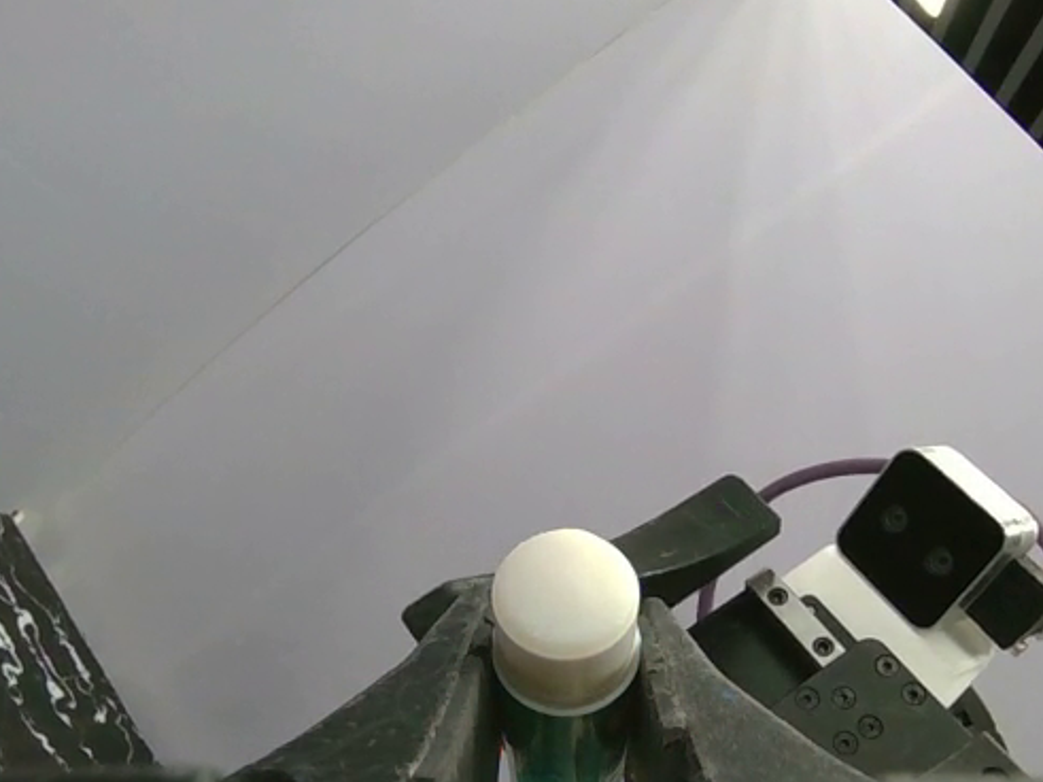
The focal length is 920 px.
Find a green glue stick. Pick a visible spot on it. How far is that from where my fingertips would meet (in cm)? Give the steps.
Where the fingertips would meet: pixel (565, 611), depth ~ 14.9 cm
Green glue stick: pixel (568, 583), depth ~ 10.9 cm
Forward = object depth - fingertip depth = 10.9 - 14.9 = -4.0 cm
Right of the fingertips ~ 0.1 cm
Down from the fingertips ~ -0.8 cm
Total distance = sqrt(forward**2 + right**2 + down**2) = sqrt((-4.0)**2 + 0.1**2 + (-0.8)**2) = 4.1 cm
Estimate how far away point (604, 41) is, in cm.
87.3
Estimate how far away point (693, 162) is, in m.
0.83
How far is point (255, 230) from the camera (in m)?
0.80
